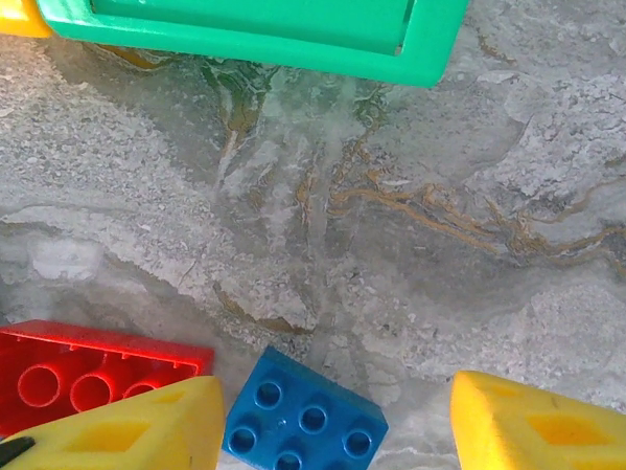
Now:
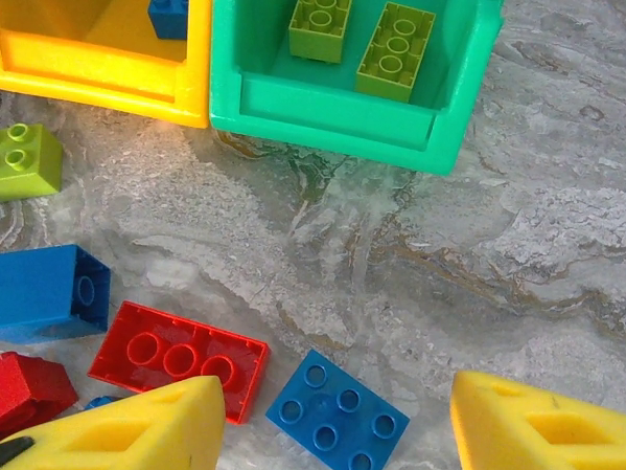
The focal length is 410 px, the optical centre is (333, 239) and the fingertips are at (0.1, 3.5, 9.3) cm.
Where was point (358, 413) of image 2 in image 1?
[326, 433]
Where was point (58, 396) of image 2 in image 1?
out of view
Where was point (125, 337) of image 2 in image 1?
[13, 374]
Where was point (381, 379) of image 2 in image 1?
[354, 363]
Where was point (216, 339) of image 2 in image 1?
[135, 362]
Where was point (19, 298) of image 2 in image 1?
out of view
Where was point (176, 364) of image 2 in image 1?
[87, 400]
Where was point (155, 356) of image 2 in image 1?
[57, 394]
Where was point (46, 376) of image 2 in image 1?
out of view
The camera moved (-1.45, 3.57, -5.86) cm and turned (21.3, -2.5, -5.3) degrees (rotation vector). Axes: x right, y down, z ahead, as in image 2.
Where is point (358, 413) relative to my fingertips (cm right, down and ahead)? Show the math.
Same point in image 1: (326, 433)
Lens distortion: small
Corrected for the turn = (326, 433) rotated by (-21.3, 2.5, 5.3) degrees = (313, 671)
Parallax in y = 671 - 413 = 258 px
Pixels from centre = 671 - 239 = 432 px
Depth = (focal length * move down - pixels from centre * move ahead) / parallax = (410 * 3.57 - 432 * (-5.86)) / 258 = (1463.7 - (-2531.52)) / 258 = 3995.22 / 258 = 15.5 cm
Right of the camera = (x - centre x) * depth / focal length = (358 - 333) * 15.5 / 410 = 0.9 cm
Down from the camera = (y - centre y) * depth / focal length = (413 - 239) * 15.5 / 410 = 6.6 cm
From the fingertips = (right, down, depth) - fingertips = (0.9, 6.6, 15.5) - (0.1, 3.5, 9.3) = (0.8, 3.1, 6.2) cm
Between the fingers? no
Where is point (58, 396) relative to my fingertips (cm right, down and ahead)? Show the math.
Same point in image 1: out of view, so can't triangulate
Depth: about 16.2 cm
Right of the camera: about -11.1 cm
Down from the camera: about 6.3 cm
From the fingertips = (right, down, depth) - fingertips = (-11.1, 6.3, 16.2) - (0.1, 3.5, 9.3) = (-11.2, 2.8, 6.9) cm
Between the fingers? no
